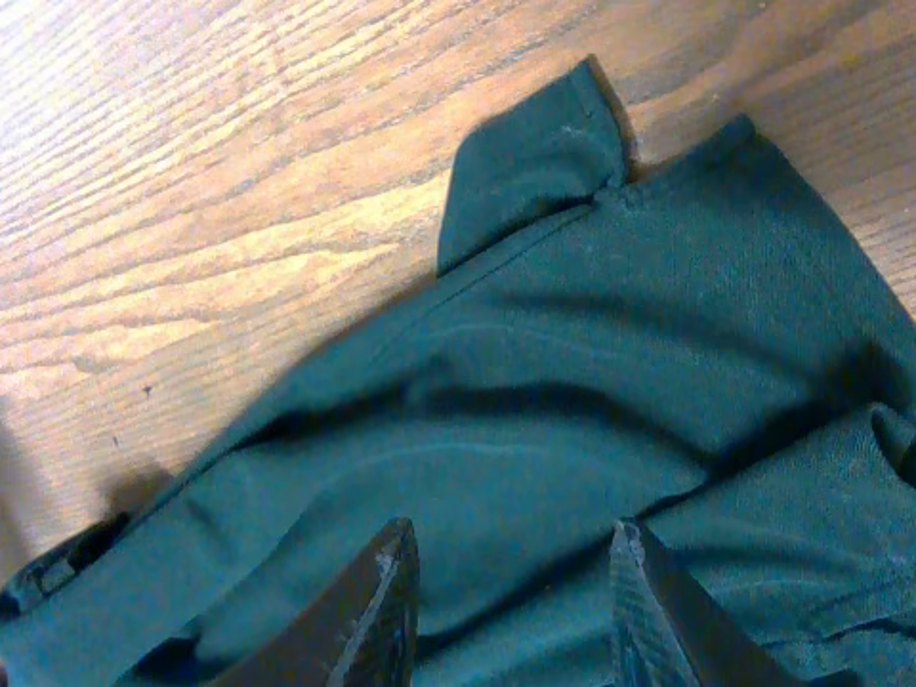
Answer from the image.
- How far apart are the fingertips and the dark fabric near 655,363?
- 0.131 m away.
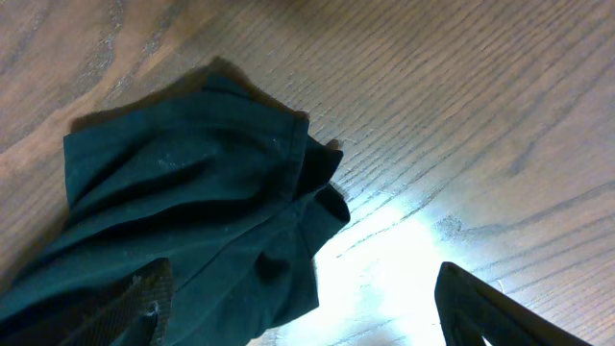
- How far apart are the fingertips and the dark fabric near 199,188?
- 0.119 m away.
